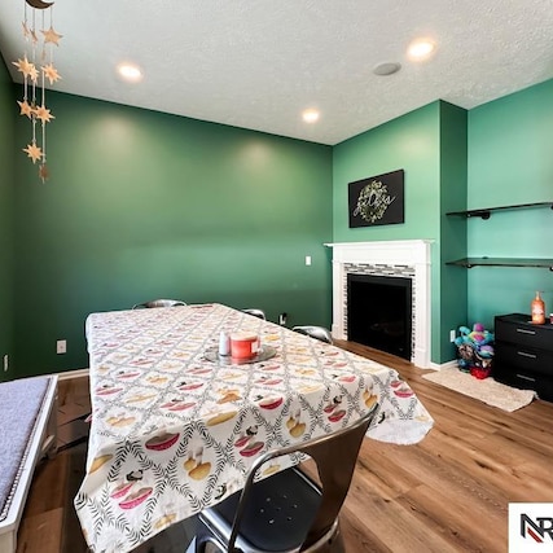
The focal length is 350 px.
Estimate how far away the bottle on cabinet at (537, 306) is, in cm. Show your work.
Endpoints: (538, 291), (538, 324)
Actual size: about 27.7 cm
Size in pixels = 324 - 291 = 33 px
Depth = focal length * actual size / size in pixels = 350 * 27.7 / 33 = 293.8 cm
